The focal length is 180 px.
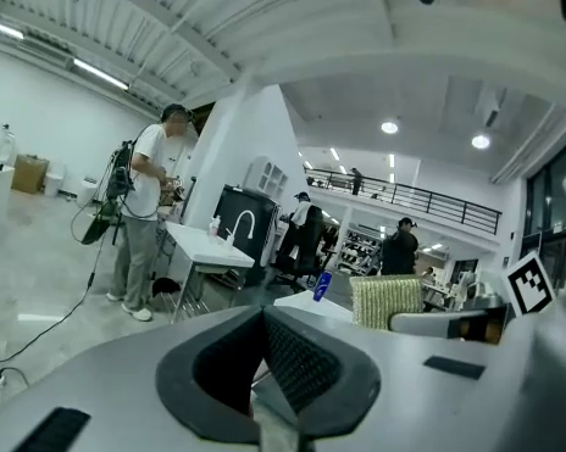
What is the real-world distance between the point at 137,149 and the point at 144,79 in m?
2.713

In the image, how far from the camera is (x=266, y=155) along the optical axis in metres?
3.428

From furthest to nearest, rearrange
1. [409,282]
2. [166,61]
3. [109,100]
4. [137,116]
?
[137,116] → [109,100] → [166,61] → [409,282]

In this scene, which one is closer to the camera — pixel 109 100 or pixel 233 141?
pixel 233 141

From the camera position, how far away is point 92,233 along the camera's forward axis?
38.42 inches

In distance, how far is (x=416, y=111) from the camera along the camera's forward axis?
409.5cm

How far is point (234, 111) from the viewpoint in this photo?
1717mm

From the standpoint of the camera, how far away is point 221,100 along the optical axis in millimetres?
2261

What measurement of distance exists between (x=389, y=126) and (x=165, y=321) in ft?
22.611

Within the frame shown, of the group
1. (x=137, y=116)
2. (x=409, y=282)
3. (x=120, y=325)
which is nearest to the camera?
(x=409, y=282)

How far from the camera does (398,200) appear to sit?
18.404 feet

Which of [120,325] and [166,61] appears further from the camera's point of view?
[166,61]

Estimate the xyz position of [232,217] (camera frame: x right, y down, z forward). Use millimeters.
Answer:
(-525, -88, 1858)

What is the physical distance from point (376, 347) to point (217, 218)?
160.9 centimetres

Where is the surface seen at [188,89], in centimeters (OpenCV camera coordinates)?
(-164.5, -248.9, 254.9)

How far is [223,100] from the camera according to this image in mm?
2219

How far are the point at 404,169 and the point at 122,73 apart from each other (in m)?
7.848

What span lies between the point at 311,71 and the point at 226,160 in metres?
1.261

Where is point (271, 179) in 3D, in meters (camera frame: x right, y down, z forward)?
(-0.213, -0.899, 3.475)

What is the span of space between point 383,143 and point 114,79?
7.285 meters

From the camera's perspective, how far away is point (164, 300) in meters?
1.360

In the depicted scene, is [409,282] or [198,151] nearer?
[409,282]

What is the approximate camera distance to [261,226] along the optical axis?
1.911 m
